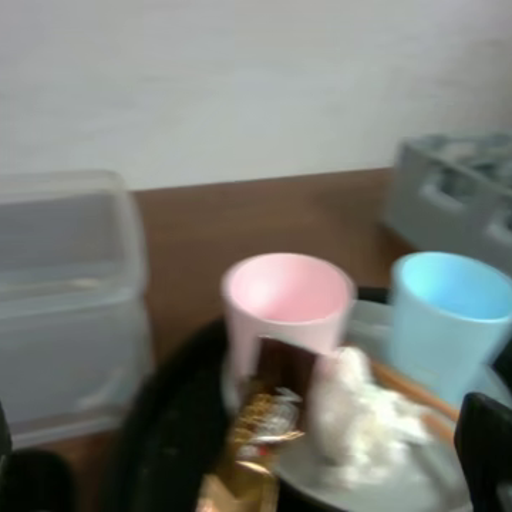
[request] For alignment with the pink cup seen at <286, 290>, is a left correction of the hand required?
[A] No [B] Yes
[reply] [A]
[request] Is the brown-gold snack wrapper seen at <239, 489> still farther away than 6 centimetres along the line the tool tip is pointing?
[A] No [B] Yes
[reply] [B]
[request] For alignment with the brown-gold snack wrapper seen at <239, 489>, how much vertical motion in the tool frame does the gripper need?
[A] 13.0 centimetres down [B] 13.0 centimetres up
[reply] [A]
